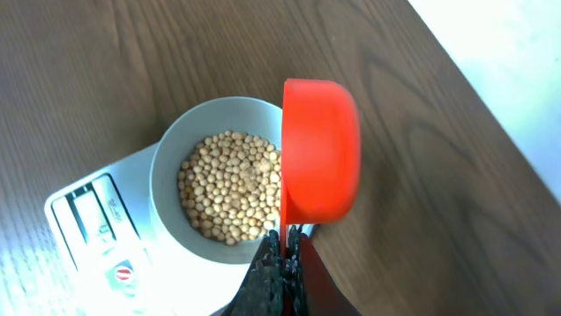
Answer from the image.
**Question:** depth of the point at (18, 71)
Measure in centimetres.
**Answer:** It's roughly 28 centimetres from the lens.

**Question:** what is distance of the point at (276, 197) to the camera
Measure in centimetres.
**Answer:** About 23 centimetres.

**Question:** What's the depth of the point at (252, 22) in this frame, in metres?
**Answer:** 0.33 metres, roughly.

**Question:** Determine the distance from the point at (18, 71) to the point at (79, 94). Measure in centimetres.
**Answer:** I'd say 6 centimetres.

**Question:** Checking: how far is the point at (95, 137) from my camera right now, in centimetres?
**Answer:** Depth: 27 centimetres.

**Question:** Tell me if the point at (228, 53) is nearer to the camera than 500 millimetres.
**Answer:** yep

